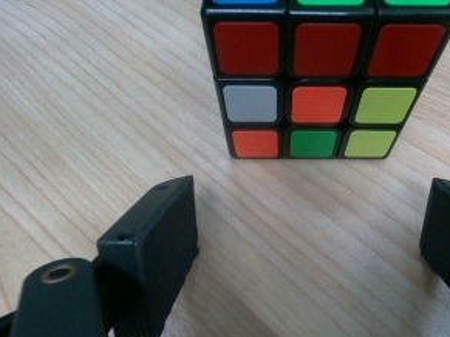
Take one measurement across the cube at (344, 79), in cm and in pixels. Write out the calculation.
Physical span ≈ 5.4 cm
Opposite edges: (214, 79), (427, 79)
Span in the image = 427 − 214 = 213 px
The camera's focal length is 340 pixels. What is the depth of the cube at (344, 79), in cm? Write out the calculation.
Depth = focal length × physical span / span in the image = 340 × 5.4 / 213 = 8.6 cm
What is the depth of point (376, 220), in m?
0.108
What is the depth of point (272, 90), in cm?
8.9
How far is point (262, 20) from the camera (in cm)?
7.2
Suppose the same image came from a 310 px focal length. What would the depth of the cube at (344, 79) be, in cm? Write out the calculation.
Depth = focal length × physical span / span in the image = 310 × 5.4 / 213 = 7.9 cm
